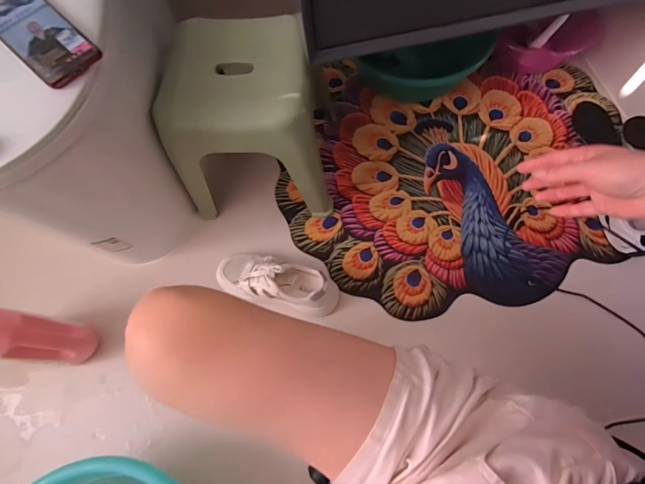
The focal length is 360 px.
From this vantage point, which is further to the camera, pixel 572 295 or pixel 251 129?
pixel 572 295

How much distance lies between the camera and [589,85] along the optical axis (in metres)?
0.95

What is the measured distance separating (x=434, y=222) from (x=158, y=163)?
1.973 feet

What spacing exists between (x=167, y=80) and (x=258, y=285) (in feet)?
1.35

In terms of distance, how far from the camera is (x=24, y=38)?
0.48 m

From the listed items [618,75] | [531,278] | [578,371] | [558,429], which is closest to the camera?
[558,429]

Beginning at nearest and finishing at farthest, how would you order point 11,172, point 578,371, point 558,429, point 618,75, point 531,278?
point 558,429
point 11,172
point 578,371
point 531,278
point 618,75

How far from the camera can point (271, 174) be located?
2.976 feet

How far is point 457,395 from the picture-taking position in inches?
14.06

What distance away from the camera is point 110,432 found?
0.79 meters

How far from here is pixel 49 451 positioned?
2.468ft

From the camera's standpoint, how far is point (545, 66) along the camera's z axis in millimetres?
907

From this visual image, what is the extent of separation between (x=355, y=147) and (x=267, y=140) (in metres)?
0.37

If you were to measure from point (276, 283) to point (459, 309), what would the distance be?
385mm

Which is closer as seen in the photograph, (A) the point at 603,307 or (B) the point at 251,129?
(B) the point at 251,129

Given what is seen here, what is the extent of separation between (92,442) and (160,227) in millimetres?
454

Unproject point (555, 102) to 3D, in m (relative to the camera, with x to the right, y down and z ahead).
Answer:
(0.631, -0.377, 0.937)

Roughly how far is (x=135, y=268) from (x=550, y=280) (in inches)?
34.94

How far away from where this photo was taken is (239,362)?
32.1cm

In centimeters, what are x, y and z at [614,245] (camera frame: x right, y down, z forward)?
(68.1, 0.8, 80.2)

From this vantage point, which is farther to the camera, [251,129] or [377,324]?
[377,324]

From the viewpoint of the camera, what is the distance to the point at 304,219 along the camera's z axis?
860 mm

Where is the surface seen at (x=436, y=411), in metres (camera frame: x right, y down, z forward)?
(0.110, 0.161, 0.341)
